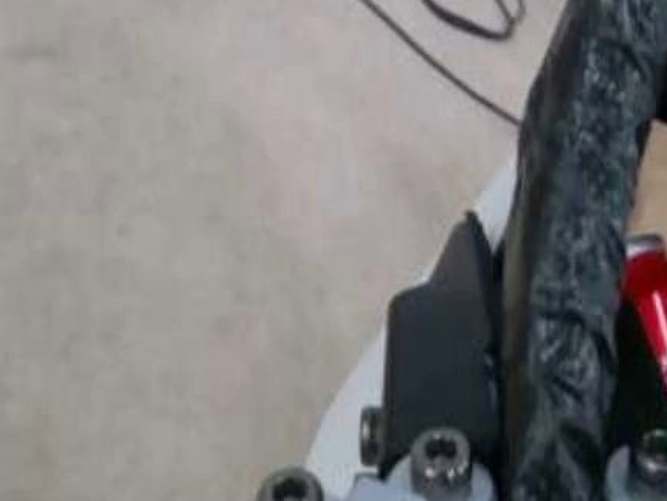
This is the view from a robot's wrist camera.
Which is nearer to us in this shot, the point at [182, 494] or the point at [61, 64]? Answer: point at [182, 494]
The point at [419, 264]: less than 40 cm from camera? (Y/N) Answer: N.
What's the 3D distance the point at [140, 414] to the point at [363, 6]? [cm] Leave out the unit. Answer: 63.7
Kindly provide the distance between the point at [419, 264] and the point at [112, 342]. [cm] Leave out the unit. Answer: 33.9
Estimate, in the real 3D scene, the distance from the point at [182, 494] to the point at [185, 363]. [cm] Leave out the unit. Answer: 9.3
camera to the point at [112, 342] distance pls
[cm] Leave out the unit. Answer: 62.2
Identify the one closer to the camera: the point at [140, 414] or the point at [363, 6]. Answer: point at [140, 414]
What is the distance between the camera and the point at [185, 363]? [cm] Leave out the unit. Answer: 63.7
